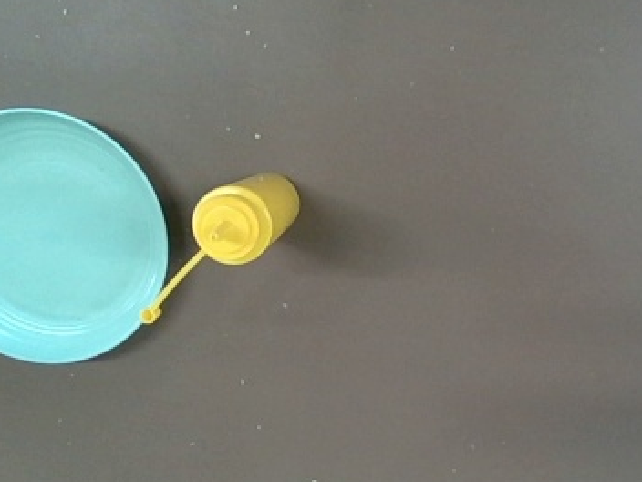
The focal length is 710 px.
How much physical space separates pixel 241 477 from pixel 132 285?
7.43 inches

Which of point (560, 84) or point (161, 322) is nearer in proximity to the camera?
point (560, 84)

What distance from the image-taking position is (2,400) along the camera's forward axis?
2.049 ft

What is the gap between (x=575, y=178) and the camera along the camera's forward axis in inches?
21.18

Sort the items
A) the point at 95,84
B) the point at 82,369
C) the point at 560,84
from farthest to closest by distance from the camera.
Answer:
the point at 82,369
the point at 95,84
the point at 560,84

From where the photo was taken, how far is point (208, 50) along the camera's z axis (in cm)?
55.6

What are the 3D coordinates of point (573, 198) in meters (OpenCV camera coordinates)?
(0.199, -0.034, 0.541)

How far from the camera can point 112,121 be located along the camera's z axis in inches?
22.60

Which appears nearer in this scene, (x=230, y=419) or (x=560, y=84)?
(x=560, y=84)

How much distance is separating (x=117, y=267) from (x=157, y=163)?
0.293 ft

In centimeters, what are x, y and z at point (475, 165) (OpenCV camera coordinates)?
(12.1, -5.9, 54.6)

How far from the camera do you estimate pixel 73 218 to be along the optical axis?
58.4cm

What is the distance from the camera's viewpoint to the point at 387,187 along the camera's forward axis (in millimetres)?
556

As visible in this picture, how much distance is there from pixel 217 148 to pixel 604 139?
0.301m

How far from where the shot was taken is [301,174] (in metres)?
0.563

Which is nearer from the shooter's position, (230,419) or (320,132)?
(320,132)

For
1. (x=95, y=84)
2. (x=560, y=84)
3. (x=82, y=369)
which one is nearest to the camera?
(x=560, y=84)

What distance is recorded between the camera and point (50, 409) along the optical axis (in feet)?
2.038

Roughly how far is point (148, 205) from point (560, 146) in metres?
0.323

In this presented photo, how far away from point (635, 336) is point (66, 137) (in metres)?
0.477

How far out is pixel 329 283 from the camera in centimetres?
57.5

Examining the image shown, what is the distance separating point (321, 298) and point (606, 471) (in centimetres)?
28.6

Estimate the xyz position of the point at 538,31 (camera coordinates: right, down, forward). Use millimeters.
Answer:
(165, -158, 525)
